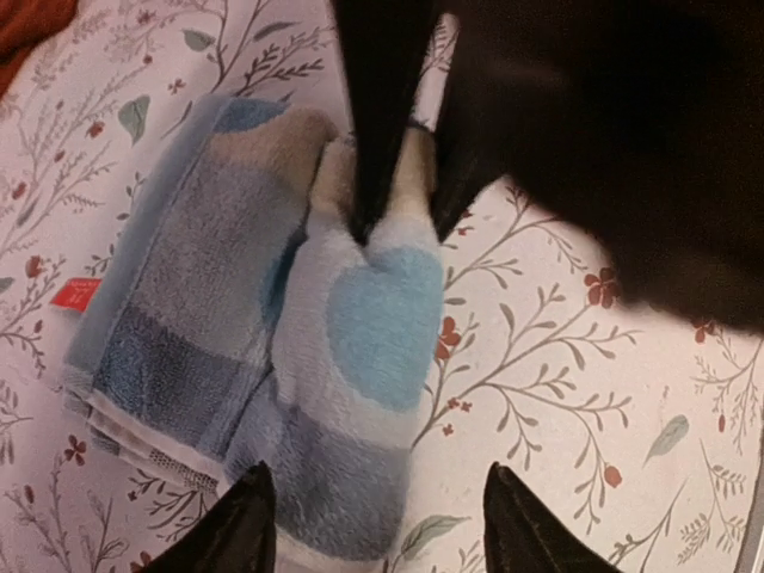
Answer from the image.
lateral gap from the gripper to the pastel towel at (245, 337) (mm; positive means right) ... -42
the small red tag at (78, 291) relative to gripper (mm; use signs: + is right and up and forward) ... -129, 22, 63
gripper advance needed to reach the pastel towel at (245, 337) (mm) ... 40
